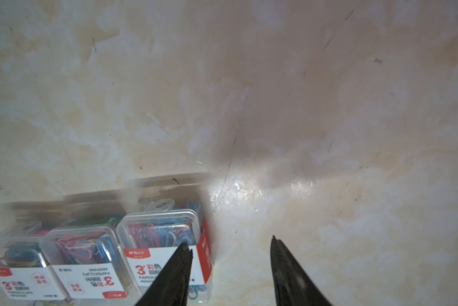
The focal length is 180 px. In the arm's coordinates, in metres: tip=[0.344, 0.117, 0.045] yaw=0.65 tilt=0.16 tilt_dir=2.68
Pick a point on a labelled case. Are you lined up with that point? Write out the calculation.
Labelled case: pixel (151, 231)
Where the gripper would land: (235, 209)
Offset right in the picture ~ -0.052 m
Offset up in the picture ~ -0.002 m
Picture right, in the arm's axes = (cos(yaw), sin(yaw)) = (cos(0.65), sin(0.65)) = (0.796, 0.605)
Picture up, in the arm's axes = (-sin(yaw), cos(yaw)) = (-0.605, 0.796)
Move = offset right * picture right + offset up * picture up = -0.052 * (0.796, 0.605) + (-0.002) * (-0.605, 0.796) = (-0.040, -0.033) m
New position = tip + move = (0.344, 0.117) + (-0.040, -0.033) = (0.304, 0.084) m
Distance to move = sqrt((-0.040)**2 + (-0.033)**2) = 0.052 m
Lined up (within 0.02 m)? 0.052 >= 0.02, so no
